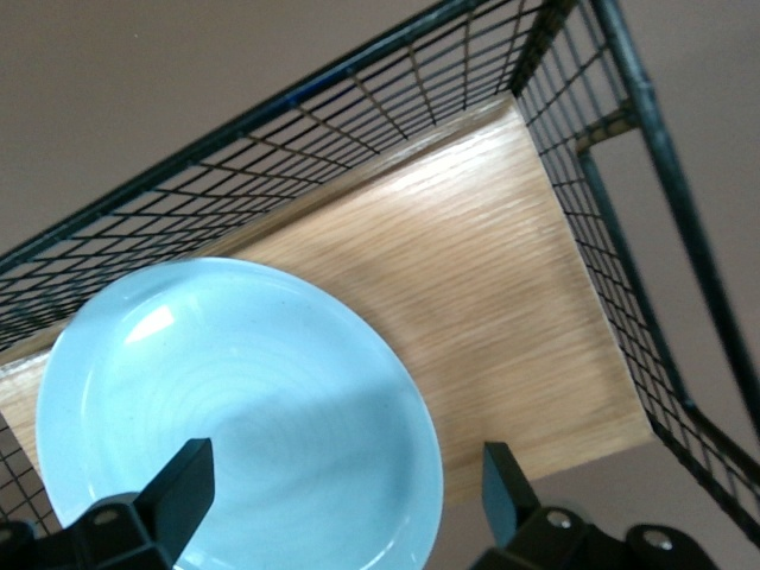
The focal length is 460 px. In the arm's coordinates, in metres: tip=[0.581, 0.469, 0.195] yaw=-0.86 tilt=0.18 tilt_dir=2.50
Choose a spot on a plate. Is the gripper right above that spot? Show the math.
Plate: at (238, 392)
Where the gripper would land: (369, 416)
Error right in the picture ≈ -0.060 m
Error up in the picture ≈ 0.007 m
Picture right, in the arm's axes = (cos(yaw), sin(yaw)) = (cos(-0.86), sin(-0.86)) = (0.652, -0.758)
Picture up, in the arm's axes = (-sin(yaw), cos(yaw)) = (0.758, 0.652)
Move = error right * picture right + error up * picture up = -0.060 * (0.652, -0.758) + 0.007 * (0.758, 0.652) = (-0.034, 0.050) m
New position = tip + move = (0.581, 0.469) + (-0.034, 0.050) = (0.547, 0.519) m
Distance to move = sqrt((-0.034)^2 + 0.050^2) = 0.060 m
Lined up (within 0.02 m)? 0.060 >= 0.02, so no
